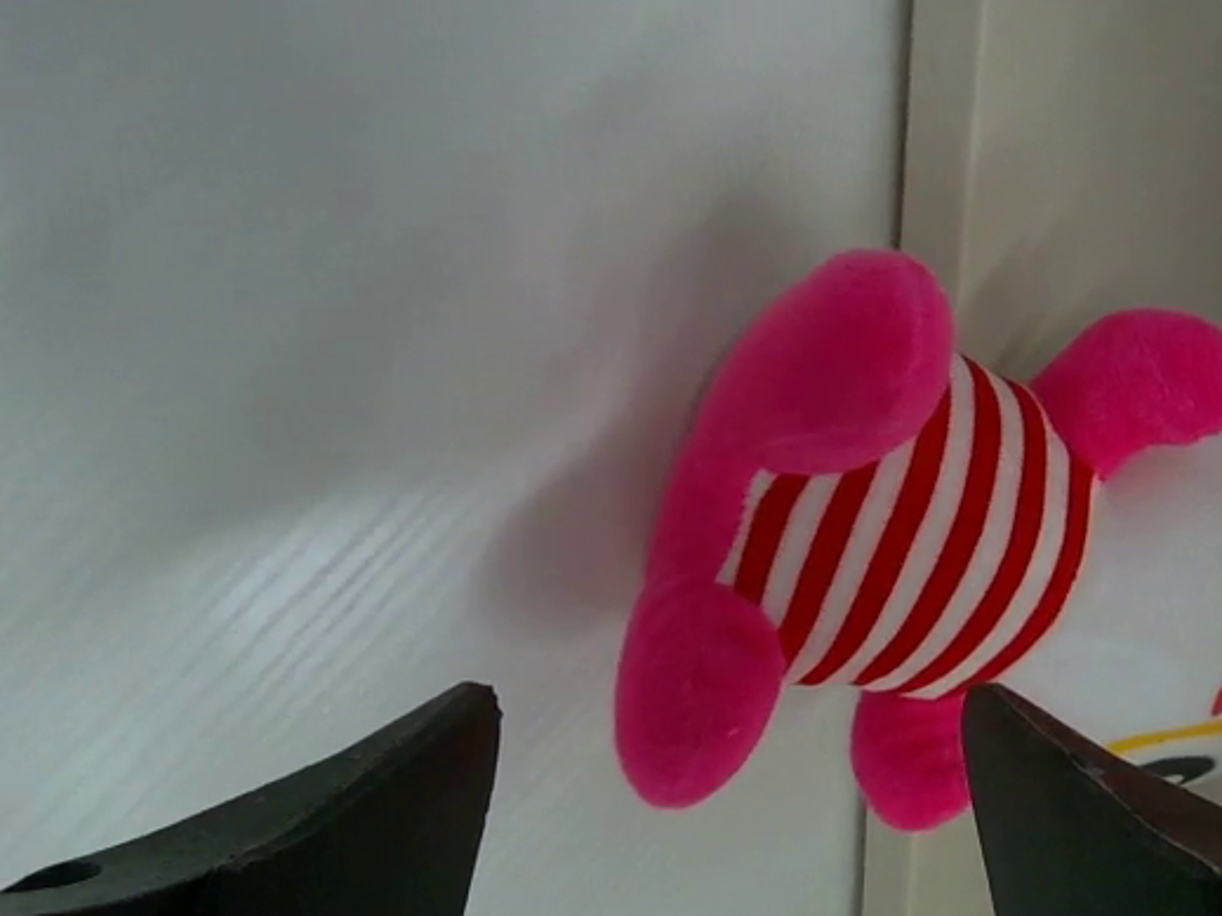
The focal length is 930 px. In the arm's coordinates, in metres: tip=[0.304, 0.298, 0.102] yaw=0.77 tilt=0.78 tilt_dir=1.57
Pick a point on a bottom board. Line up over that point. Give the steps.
Bottom board: at (1128, 142)
Spot straight below the gripper: (532, 563)
Gap right in the image: about 0.159 m
Gap up in the image: about 0.097 m
Image right, in the arm's axes = (cos(yaw), sin(yaw)) = (cos(0.77), sin(0.77)) = (0.718, 0.696)
Image up, in the arm's axes = (-sin(yaw), cos(yaw)) = (-0.696, 0.718)
Move = gap right * image right + gap up * image up = 0.159 * (0.718, 0.696) + 0.097 * (-0.696, 0.718) = (0.047, 0.180) m
New position = tip + move = (0.304, 0.298) + (0.047, 0.180) = (0.351, 0.478) m
Distance to move = sqrt(0.047^2 + 0.180^2) = 0.186 m
Lined up before the move (within 0.02 m)? 0.186 >= 0.02, so no
